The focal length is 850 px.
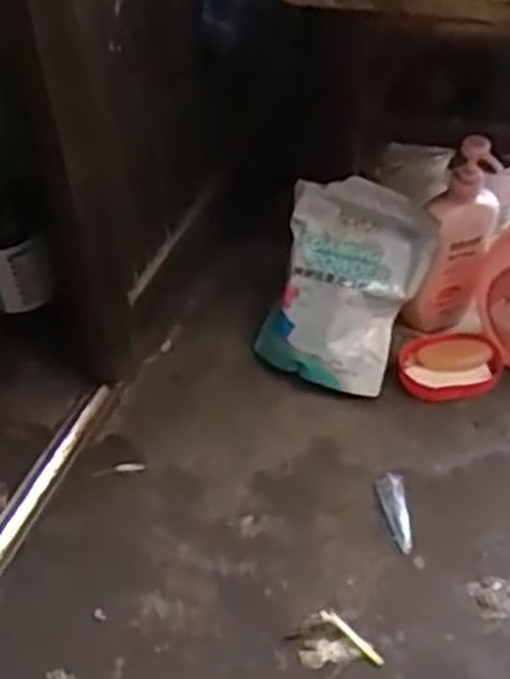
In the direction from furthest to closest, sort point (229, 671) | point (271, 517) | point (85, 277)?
point (85, 277) > point (271, 517) > point (229, 671)

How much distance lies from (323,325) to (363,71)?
36.2 centimetres

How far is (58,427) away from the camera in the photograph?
1015 millimetres

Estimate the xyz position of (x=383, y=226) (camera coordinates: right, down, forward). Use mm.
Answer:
(145, -128, 989)

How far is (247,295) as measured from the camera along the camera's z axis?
3.721ft

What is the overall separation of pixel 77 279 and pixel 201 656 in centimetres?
47.2

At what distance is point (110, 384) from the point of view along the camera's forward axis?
1.053 m

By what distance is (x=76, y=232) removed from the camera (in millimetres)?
995

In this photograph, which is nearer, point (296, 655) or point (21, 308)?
point (296, 655)

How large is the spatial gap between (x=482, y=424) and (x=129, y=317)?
17.17 inches

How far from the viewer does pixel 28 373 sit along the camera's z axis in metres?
1.079

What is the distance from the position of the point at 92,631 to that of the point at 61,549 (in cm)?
10.7

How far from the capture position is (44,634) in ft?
2.758

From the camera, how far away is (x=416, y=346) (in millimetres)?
1076

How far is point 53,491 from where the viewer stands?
941mm

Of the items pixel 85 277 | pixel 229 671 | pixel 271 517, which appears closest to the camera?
pixel 229 671

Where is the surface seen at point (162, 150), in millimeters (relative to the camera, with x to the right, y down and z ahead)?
(-111, -227, 1022)

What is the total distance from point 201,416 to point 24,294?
275 mm

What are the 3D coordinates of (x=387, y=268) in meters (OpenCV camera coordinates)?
(0.150, -0.081, 0.996)

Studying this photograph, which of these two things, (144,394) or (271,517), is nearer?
(271,517)

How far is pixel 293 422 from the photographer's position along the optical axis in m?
1.017

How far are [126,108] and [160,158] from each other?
0.103 metres
